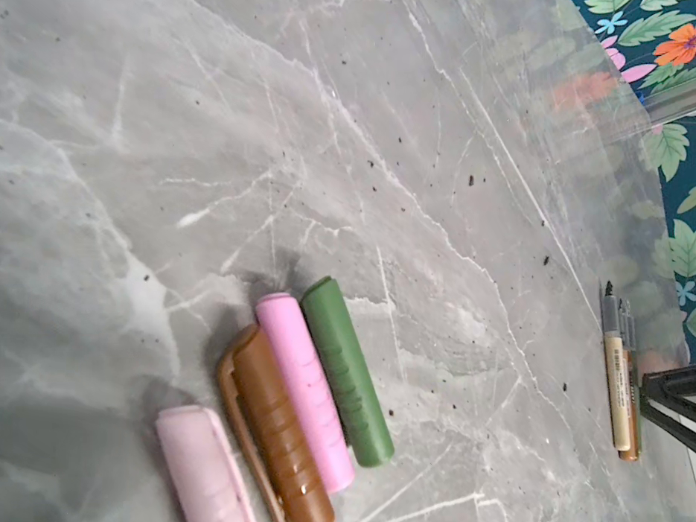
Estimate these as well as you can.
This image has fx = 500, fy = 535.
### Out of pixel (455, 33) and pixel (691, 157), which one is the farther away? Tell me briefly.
Pixel (691, 157) is the farther one.

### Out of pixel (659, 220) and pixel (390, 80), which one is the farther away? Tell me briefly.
Pixel (659, 220) is the farther one.

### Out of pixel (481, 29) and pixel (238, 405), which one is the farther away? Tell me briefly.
Pixel (481, 29) is the farther one.

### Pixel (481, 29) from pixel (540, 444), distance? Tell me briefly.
~9.4 inches

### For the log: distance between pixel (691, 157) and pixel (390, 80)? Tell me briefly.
27.3 inches or so.

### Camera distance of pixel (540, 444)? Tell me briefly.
Looks like 10.9 inches.

